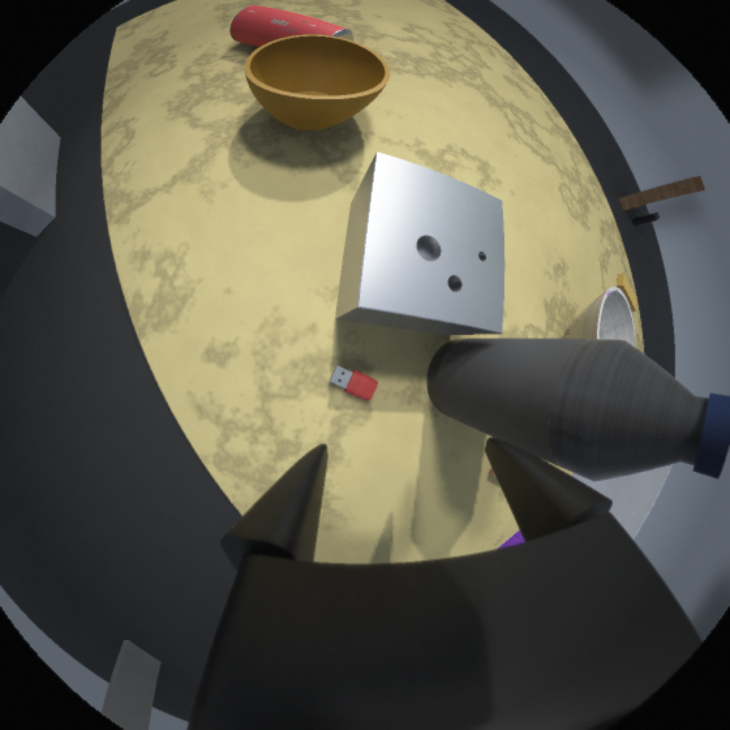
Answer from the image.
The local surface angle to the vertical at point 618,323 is 28 degrees.
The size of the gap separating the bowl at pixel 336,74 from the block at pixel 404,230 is 56 millimetres.
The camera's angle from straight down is 16 degrees.
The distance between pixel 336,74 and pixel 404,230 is 193 millimetres.
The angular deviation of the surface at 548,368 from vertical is 0 degrees.
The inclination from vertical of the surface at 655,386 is 27 degrees.
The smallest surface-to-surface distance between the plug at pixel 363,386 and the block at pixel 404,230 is 31 millimetres.
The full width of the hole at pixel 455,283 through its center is 9 millimetres.
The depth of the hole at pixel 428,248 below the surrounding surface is 10 millimetres.
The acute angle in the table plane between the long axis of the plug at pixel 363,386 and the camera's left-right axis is 26 degrees.
